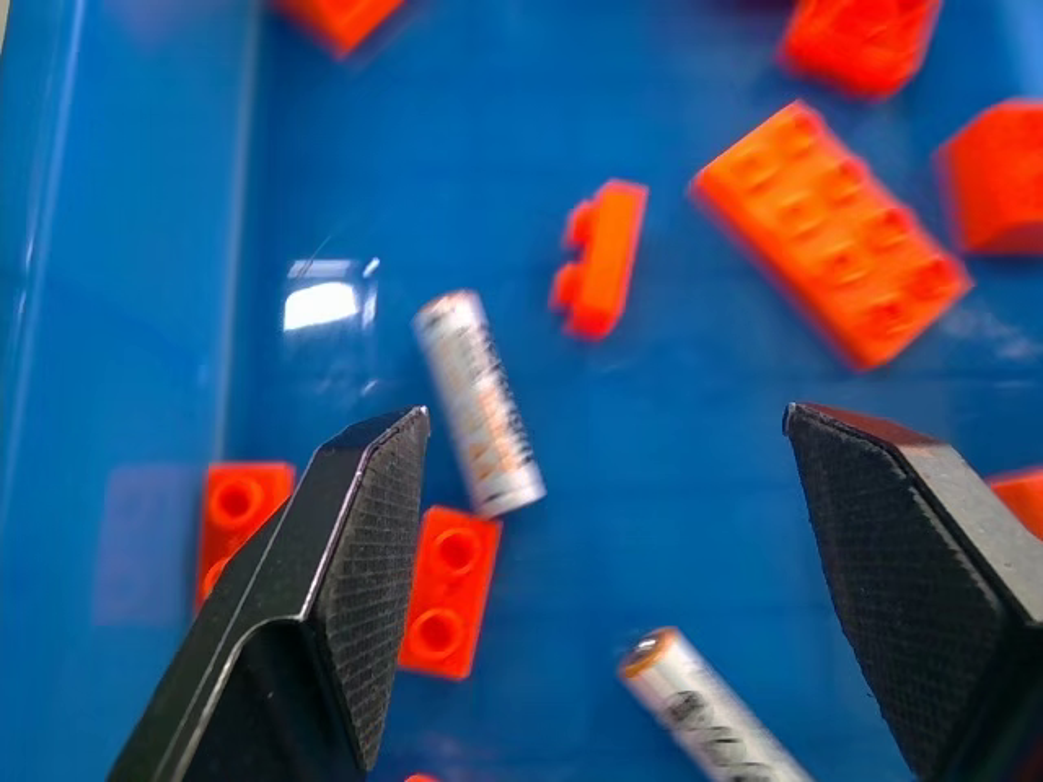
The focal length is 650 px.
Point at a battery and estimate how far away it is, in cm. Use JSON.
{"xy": [491, 440], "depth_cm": 12.7}
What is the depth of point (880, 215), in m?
0.143
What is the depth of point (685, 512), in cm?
13.6
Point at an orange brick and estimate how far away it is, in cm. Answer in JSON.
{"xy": [853, 256], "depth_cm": 14.0}
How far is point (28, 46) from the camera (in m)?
0.090
